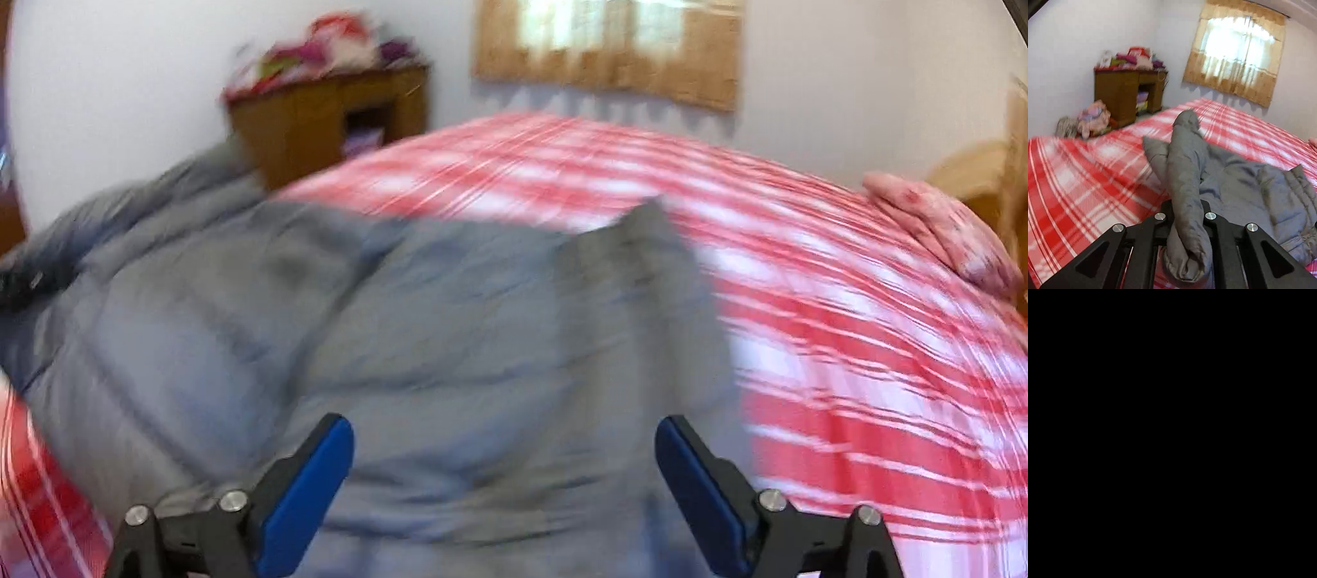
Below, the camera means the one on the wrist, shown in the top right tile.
Prompt: Would you say the wooden desk @ [1126, 96] lies more than 90 centimetres from where the camera is? Reply YES or NO.
Response: YES.

Prompt: Now find how far pixel [1121, 93] is from the wooden desk @ [1126, 96]. Round it.
Response: About 10 centimetres.

Prompt: Work out how far pixel [1140, 263] is from pixel [1144, 202]. Round it.
Response: About 21 centimetres.

Prompt: What's the z-distance of pixel [1260, 90] from the camera? Round it.
Response: About 168 centimetres.

Prompt: 50 centimetres: is pixel [1096, 167] farther than that from the camera? Reply YES or NO.
Response: NO.

Prompt: Estimate how far from the lens pixel [1144, 202] is. Round it.
Response: About 23 centimetres.

Prompt: How far apart are pixel [1268, 115] and pixel [1096, 167] in real space, point to point? Round it.
Response: About 236 centimetres.

Prompt: What's the depth to pixel [1121, 93]? Round it.
Response: About 147 centimetres.

